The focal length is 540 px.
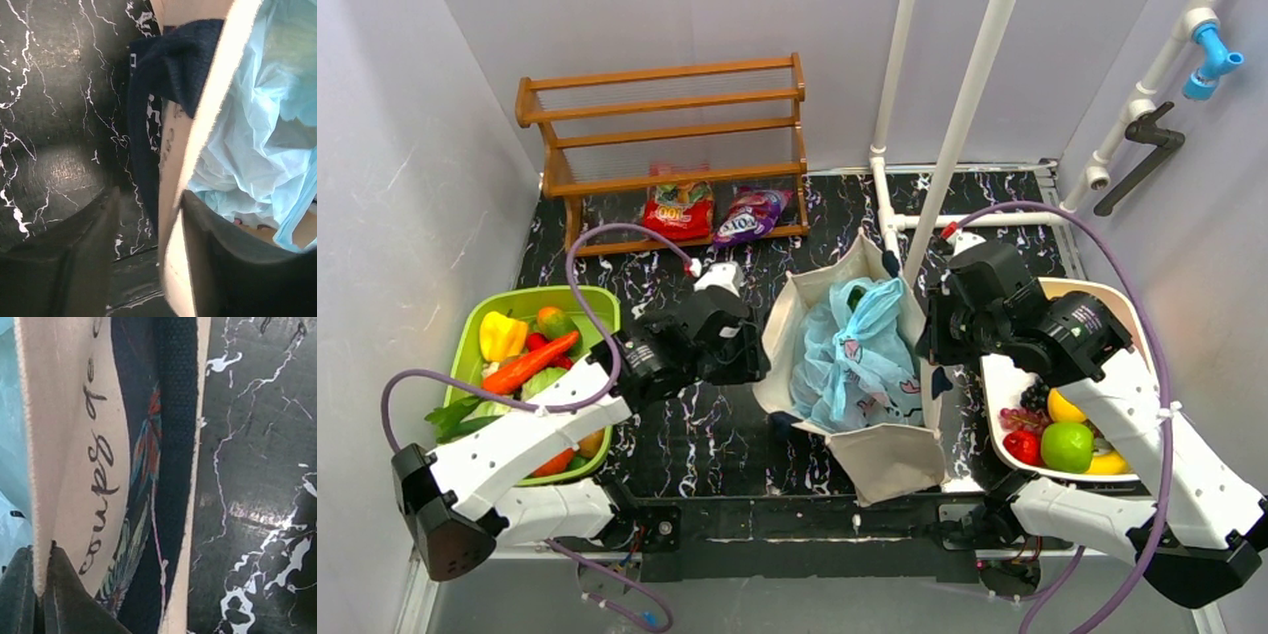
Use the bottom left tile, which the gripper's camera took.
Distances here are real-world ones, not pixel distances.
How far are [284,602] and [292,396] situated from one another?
143 mm

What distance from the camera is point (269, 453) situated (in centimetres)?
37.9

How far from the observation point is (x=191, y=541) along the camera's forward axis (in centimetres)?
39.3

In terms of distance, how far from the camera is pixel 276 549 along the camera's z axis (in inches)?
15.39

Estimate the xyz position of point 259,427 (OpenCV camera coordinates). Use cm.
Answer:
(6.4, -3.2, 37.5)

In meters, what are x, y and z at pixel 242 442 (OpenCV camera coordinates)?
(0.054, -0.022, 0.378)

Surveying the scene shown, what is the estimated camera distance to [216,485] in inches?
15.13

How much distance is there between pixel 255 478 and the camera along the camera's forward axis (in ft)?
1.25

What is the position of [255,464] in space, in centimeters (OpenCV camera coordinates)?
(6.3, -0.7, 38.0)

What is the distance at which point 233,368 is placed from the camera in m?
0.37

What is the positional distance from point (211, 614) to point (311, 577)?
2.87 inches

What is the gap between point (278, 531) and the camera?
0.39 meters

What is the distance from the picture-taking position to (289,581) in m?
0.40

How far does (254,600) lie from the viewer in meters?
0.40
